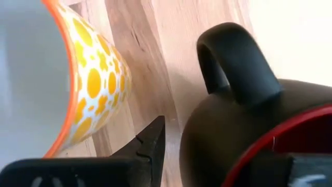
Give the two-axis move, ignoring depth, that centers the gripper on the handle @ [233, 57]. Right by 16 millimetres and up by 45 millimetres.
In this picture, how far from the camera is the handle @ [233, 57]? 69 millimetres.
